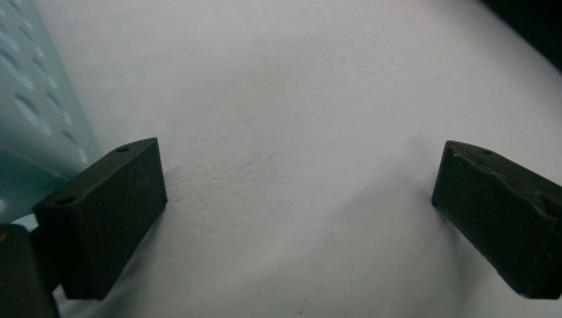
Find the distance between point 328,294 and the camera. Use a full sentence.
In camera coordinates, point 328,294 has a depth of 0.085 m.

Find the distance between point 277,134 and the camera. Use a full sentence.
In camera coordinates, point 277,134 has a depth of 0.107 m.

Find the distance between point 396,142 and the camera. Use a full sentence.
In camera coordinates, point 396,142 has a depth of 0.107 m.

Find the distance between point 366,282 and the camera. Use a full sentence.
In camera coordinates, point 366,282 has a depth of 0.087 m.

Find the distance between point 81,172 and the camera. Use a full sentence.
In camera coordinates, point 81,172 has a depth of 0.065 m.

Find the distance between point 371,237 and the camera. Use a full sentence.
In camera coordinates, point 371,237 has a depth of 0.092 m.

